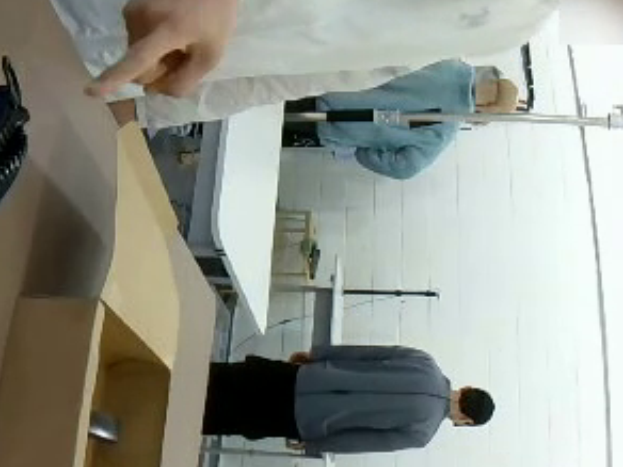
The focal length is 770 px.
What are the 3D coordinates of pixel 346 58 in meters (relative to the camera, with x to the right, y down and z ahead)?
(0.044, -0.208, 0.905)

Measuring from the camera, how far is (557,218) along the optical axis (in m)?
4.974

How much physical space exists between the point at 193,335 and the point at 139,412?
40.6 cm

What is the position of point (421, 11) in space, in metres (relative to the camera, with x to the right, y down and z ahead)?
(0.127, -0.254, 0.857)

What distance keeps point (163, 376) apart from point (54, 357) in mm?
239

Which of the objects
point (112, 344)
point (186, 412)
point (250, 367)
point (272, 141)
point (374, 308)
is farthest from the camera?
point (374, 308)

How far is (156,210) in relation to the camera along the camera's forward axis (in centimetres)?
91.2

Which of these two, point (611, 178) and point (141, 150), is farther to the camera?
point (611, 178)

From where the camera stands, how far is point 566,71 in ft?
17.059

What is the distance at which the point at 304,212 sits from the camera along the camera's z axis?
17.293 ft

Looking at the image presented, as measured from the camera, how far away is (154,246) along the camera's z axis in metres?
0.839

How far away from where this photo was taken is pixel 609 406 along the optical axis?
432.6 cm

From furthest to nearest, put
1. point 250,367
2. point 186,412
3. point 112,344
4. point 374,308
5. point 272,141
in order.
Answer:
point 374,308
point 250,367
point 272,141
point 186,412
point 112,344

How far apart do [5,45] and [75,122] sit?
0.163m

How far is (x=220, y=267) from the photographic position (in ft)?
5.191

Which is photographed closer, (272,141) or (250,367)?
(272,141)

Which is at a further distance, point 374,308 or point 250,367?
point 374,308

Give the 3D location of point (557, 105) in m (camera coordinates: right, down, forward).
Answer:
(1.721, -0.917, 5.193)

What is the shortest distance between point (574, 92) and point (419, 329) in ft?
6.452

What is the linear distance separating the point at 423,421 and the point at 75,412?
8.604 ft

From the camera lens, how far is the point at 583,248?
4.838 metres

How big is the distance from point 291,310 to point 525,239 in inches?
62.85

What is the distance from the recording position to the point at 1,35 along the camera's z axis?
0.639 metres
